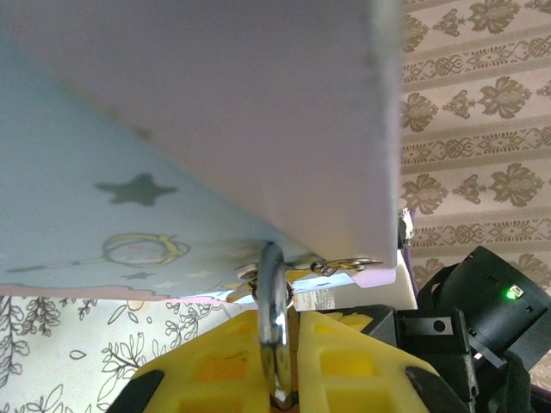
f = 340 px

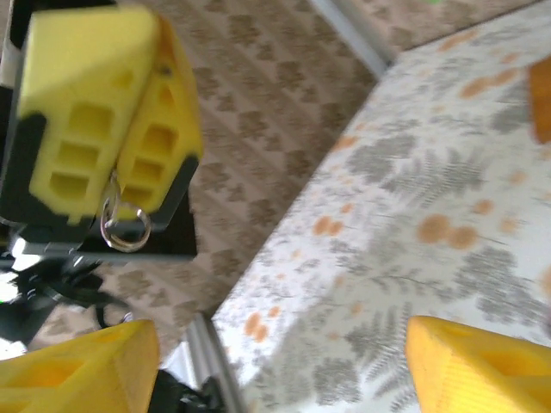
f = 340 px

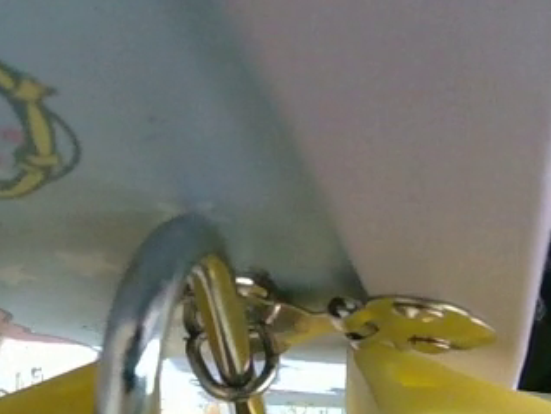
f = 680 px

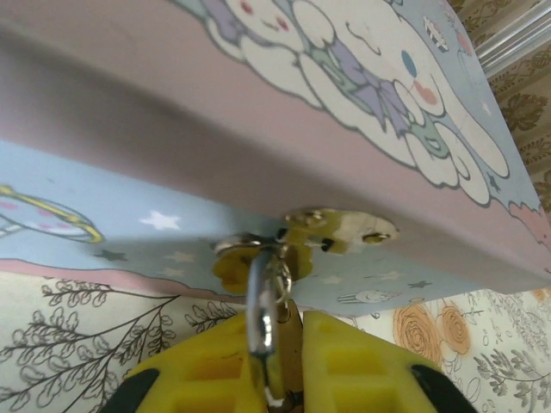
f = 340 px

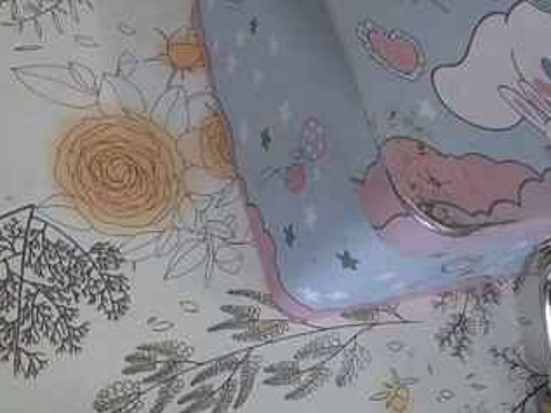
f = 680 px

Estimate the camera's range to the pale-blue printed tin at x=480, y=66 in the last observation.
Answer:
Roughly 18.1 centimetres
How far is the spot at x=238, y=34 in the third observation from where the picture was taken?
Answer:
Roughly 4.2 centimetres
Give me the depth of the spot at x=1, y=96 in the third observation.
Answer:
Roughly 4.9 centimetres
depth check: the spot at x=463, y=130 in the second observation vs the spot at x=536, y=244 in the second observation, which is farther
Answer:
The spot at x=463, y=130 in the second observation
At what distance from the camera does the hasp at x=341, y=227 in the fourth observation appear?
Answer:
Roughly 5.7 centimetres
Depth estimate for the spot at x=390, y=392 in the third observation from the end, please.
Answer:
Roughly 7.9 centimetres
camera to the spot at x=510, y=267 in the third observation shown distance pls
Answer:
Roughly 7.1 centimetres
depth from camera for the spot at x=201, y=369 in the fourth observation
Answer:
Roughly 7.2 centimetres
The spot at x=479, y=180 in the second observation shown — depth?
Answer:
Roughly 37.7 centimetres
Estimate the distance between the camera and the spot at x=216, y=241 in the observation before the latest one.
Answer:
Roughly 6.6 centimetres
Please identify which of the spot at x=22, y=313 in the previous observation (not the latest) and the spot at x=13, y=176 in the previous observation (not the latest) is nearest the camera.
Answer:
The spot at x=13, y=176 in the previous observation (not the latest)
